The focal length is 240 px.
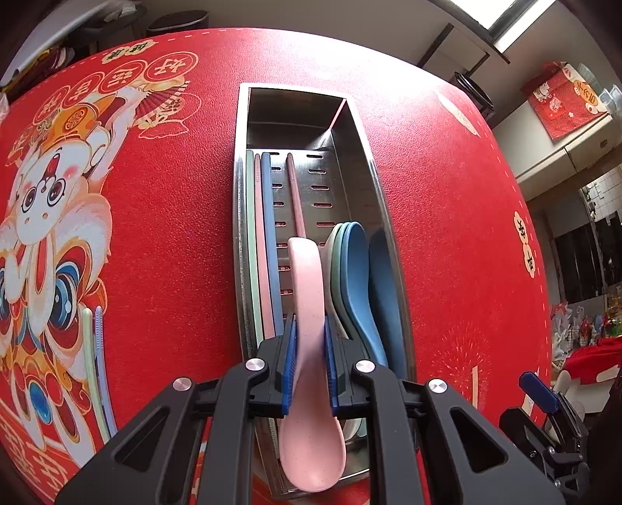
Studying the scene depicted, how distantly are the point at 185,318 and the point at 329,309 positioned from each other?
0.091 metres

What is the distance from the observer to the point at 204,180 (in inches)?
6.35

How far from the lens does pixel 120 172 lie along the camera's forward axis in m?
0.143

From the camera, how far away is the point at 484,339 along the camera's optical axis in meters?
0.196

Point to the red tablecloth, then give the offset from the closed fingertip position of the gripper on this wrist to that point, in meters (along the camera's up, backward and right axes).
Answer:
(167, 241), offset (0.046, -0.012, -0.096)

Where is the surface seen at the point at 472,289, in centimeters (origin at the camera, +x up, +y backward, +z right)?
(-3.2, -20.6, 17.1)

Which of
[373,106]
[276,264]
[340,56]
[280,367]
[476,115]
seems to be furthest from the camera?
[476,115]

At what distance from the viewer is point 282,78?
0.712 ft

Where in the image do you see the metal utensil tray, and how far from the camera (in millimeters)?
(239, 218), 119 millimeters

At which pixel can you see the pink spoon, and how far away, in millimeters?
(309,350), 110 millimeters

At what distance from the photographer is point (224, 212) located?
15.9 cm

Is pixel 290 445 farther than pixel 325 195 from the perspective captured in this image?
No

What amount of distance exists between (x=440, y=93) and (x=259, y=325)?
1.620 ft

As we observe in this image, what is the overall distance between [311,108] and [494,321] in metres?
0.294

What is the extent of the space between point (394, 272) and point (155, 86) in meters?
0.302

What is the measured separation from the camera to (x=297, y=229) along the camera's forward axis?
0.169 meters

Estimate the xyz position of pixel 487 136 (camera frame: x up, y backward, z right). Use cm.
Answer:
(25.0, -34.0, 36.6)

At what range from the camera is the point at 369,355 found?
0.132 m

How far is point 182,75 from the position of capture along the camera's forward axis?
18.5 cm

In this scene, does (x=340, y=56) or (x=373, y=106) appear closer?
(x=373, y=106)
